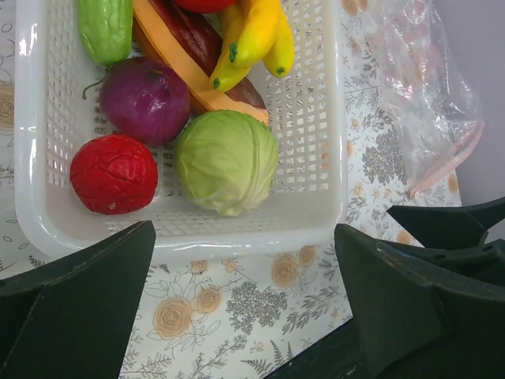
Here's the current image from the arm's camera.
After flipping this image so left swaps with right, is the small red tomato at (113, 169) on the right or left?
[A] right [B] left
[A]
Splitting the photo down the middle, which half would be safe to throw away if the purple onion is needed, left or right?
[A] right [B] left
[A]
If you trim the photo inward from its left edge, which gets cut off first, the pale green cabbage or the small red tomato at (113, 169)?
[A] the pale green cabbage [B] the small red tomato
[B]
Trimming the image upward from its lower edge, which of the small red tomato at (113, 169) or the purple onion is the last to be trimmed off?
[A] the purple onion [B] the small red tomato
[A]
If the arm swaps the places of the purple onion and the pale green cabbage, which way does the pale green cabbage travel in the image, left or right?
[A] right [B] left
[B]
